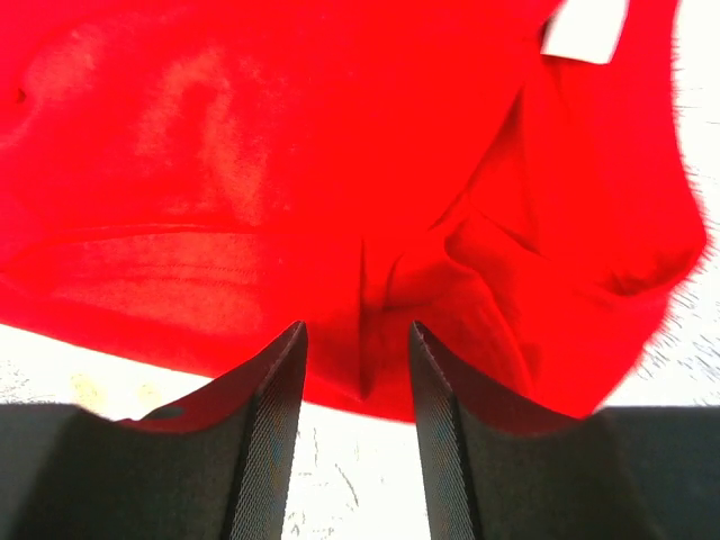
Q1. Which is farther away in this picture, the point at 302,312 or the point at 557,254?
A1. point at 302,312

Q2. Which is farther away in this picture, the point at 588,304 or the point at 73,163?
A2. point at 73,163

Q3. Which is farther away in this picture, the point at 582,403 or the point at 594,122?
A3. point at 582,403

Q4. Has the point at 414,344 got more than 0.05 m of space between it and the camera?
A4. Yes

Q5. Kindly provide the distance between the point at 414,344 and the point at 302,312. In m, please. Number only.
A5. 0.051

